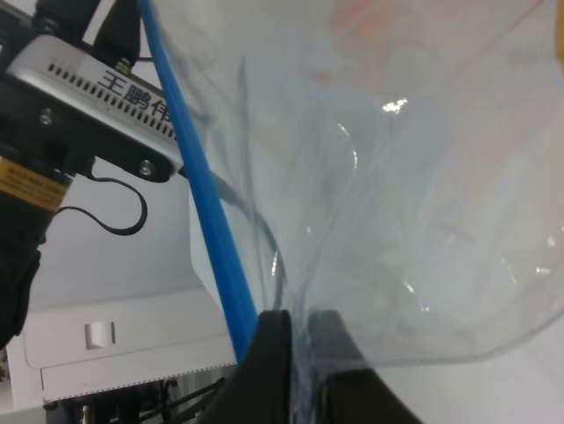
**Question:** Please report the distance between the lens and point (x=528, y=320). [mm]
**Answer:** 262 mm.

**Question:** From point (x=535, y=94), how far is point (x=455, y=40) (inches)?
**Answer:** 2.0 in.

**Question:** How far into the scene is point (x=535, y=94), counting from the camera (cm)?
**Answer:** 25.7 cm.

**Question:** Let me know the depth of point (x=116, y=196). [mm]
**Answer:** 830 mm.

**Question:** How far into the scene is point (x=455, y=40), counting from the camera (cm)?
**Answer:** 28.3 cm.

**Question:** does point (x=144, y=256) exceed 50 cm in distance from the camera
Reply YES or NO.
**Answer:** YES.

